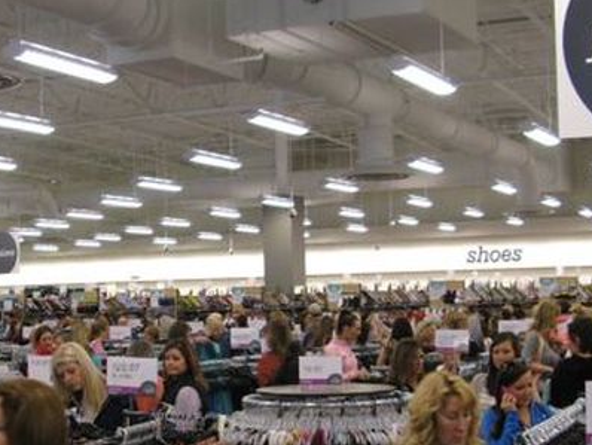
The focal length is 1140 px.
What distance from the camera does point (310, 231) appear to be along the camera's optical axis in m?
37.8

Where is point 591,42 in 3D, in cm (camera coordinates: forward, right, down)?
(556, 140, -85)

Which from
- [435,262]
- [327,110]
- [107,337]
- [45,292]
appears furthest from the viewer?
[435,262]

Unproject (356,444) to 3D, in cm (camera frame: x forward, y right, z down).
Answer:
(533, 28, 104)

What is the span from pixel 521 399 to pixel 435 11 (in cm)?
488

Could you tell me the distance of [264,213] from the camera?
27755 millimetres

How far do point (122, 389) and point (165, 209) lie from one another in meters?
26.5

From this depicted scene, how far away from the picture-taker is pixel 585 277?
34.9m

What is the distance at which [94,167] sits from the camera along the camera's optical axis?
31840mm

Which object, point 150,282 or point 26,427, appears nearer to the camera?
point 26,427

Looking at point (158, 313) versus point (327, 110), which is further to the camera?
point (327, 110)

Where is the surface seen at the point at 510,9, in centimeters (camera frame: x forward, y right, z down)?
(1719, 315, -311)

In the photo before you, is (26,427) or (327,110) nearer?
(26,427)

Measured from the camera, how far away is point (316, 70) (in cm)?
1490

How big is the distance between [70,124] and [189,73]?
8.88m

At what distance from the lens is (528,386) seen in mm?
6358

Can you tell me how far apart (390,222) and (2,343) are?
20984 mm

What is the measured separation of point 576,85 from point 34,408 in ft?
11.0

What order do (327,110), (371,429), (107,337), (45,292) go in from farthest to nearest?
1. (45,292)
2. (327,110)
3. (107,337)
4. (371,429)

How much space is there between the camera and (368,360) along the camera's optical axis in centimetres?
1240

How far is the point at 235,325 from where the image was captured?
15.6 meters

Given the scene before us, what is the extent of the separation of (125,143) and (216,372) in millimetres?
18215

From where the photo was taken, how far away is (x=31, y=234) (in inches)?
1432
